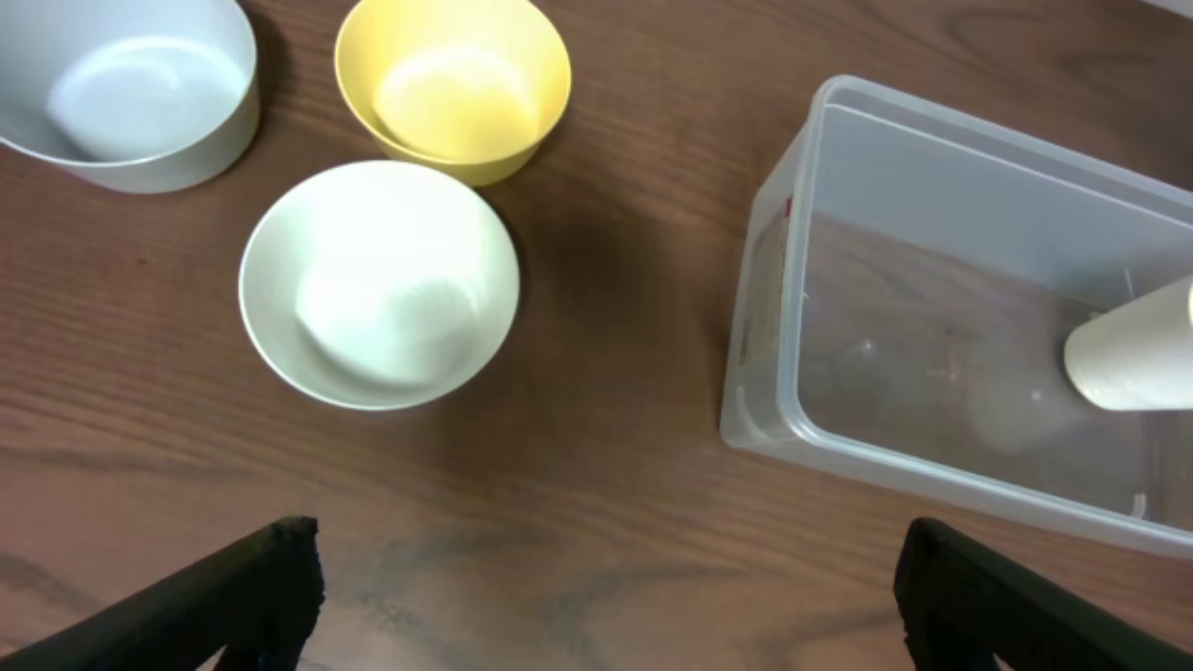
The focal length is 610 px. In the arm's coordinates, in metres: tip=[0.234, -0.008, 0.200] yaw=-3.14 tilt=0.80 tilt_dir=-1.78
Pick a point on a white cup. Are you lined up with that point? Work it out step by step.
White cup: pixel (1128, 351)
Going straight down, the gripper lands at: (500, 541)
Gap right in the image ≈ 0.338 m
Gap up in the image ≈ 0.104 m
Image right, in the arm's axes = (cos(yaw), sin(yaw)) = (cos(-3.14), sin(-3.14)) = (-1.000, -0.002)
Image up, in the arm's axes = (-sin(yaw), cos(yaw)) = (0.002, -1.000)
Move = gap right × image right + gap up × image up = 0.338 × (-1.000, -0.002) + 0.104 × (0.002, -1.000) = (-0.338, -0.105) m
Target = tip + move = (0.234, -0.008) + (-0.338, -0.105) = (-0.104, -0.113) m
Distance to move = √((-0.338)² + (-0.105)²) = 0.354 m
Lined up (within 0.02 m)? 0.354 ≥ 0.02, so no
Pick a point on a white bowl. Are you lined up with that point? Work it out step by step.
White bowl: pixel (379, 267)
Going straight down, the gripper lands at: (500, 541)
Gap right in the image ≈ -0.072 m
Gap up in the image ≈ 0.134 m
Image right, in the arm's axes = (cos(yaw), sin(yaw)) = (cos(-3.14), sin(-3.14)) = (-1.000, -0.002)
Image up, in the arm's axes = (-sin(yaw), cos(yaw)) = (0.002, -1.000)
Move = gap right × image right + gap up × image up = -0.072 × (-1.000, -0.002) + 0.134 × (0.002, -1.000) = (0.072, -0.134) m
Target = tip + move = (0.234, -0.008) + (0.072, -0.134) = (0.306, -0.142) m
Distance to move = √(0.072² + (-0.134)²) = 0.152 m
Lined up (within 0.02 m)? 0.152 ≥ 0.02, so no
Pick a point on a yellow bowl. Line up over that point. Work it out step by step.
Yellow bowl: pixel (453, 68)
Going straight down, the gripper lands at: (500, 541)
Gap right in the image ≈ -0.046 m
Gap up in the image ≈ 0.268 m
Image right, in the arm's axes = (cos(yaw), sin(yaw)) = (cos(-3.14), sin(-3.14)) = (-1.000, -0.002)
Image up, in the arm's axes = (-sin(yaw), cos(yaw)) = (0.002, -1.000)
Move = gap right × image right + gap up × image up = -0.046 × (-1.000, -0.002) + 0.268 × (0.002, -1.000) = (0.047, -0.268) m
Target = tip + move = (0.234, -0.008) + (0.047, -0.268) = (0.281, -0.276) m
Distance to move = √(0.047² + (-0.268)²) = 0.272 m
Already lined up (within 0.02 m)? 0.272 ≥ 0.02, so no
